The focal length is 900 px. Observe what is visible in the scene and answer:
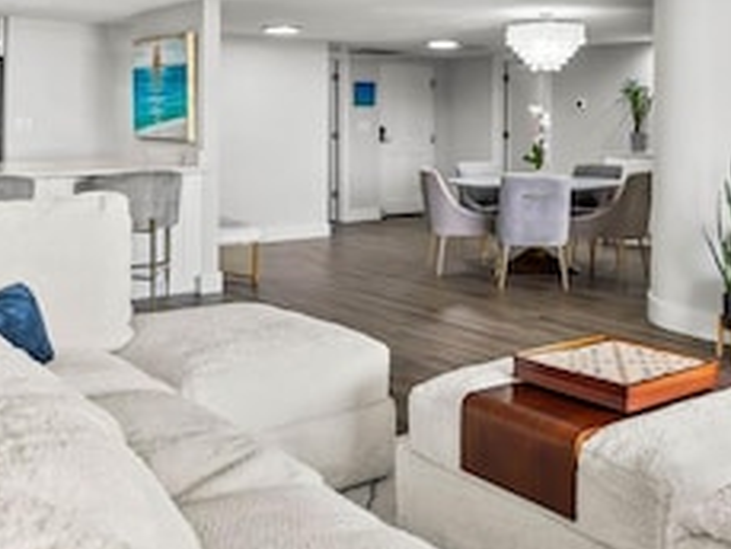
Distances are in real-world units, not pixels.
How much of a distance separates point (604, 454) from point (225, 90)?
7.43 m

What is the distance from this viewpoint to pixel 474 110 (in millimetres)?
10835

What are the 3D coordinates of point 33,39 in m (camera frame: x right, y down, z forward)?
(-2.79, -2.03, 7.63)

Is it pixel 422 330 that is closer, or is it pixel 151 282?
pixel 422 330

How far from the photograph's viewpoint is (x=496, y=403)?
2.20 meters

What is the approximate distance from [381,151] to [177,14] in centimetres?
437

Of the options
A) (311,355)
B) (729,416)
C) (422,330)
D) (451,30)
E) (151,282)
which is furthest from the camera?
(451,30)

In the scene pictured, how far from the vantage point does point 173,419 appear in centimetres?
205

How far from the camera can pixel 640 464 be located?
6.13 ft

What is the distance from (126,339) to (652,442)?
1778 millimetres

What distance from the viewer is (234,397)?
2586 millimetres

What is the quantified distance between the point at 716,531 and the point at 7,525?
1.02 m

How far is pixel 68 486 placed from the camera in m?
0.79

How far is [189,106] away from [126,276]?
3547mm

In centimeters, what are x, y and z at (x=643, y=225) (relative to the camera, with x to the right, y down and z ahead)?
(207, -39, 653)

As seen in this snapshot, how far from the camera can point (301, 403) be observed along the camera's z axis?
2692 mm

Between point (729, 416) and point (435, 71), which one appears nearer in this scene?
point (729, 416)

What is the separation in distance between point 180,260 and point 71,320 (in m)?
3.25

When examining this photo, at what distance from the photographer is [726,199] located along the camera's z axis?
15.2 feet

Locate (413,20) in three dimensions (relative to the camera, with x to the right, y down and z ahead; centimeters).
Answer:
(40, -211, 714)

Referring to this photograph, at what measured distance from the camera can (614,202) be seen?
655cm

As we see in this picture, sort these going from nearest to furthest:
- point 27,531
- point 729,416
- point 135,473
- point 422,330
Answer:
point 27,531, point 135,473, point 729,416, point 422,330

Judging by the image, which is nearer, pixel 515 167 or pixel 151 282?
pixel 151 282
